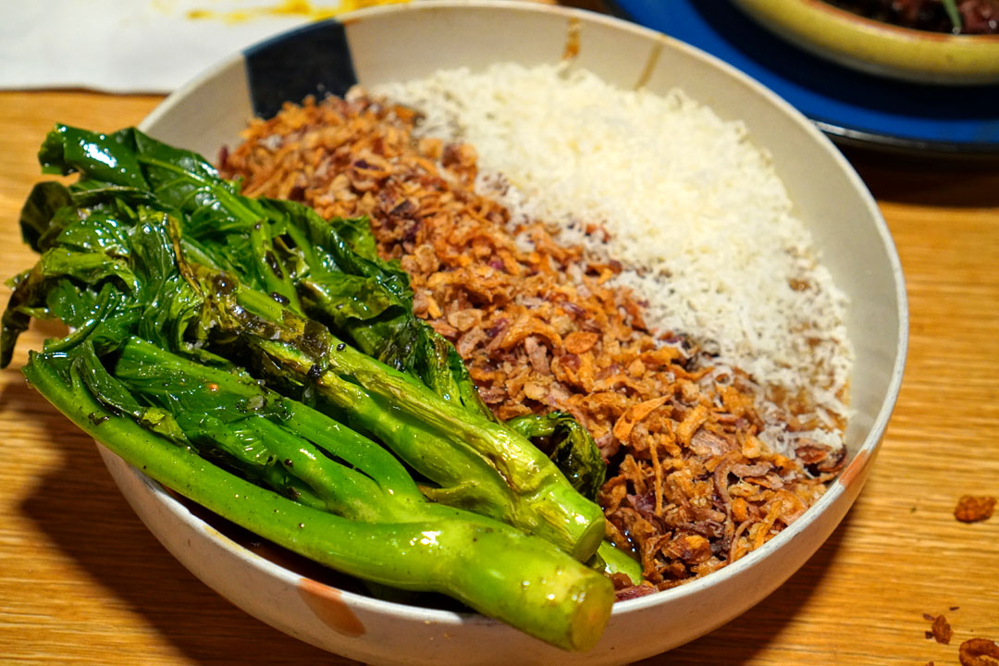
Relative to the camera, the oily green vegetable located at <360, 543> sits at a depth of 258 mm.
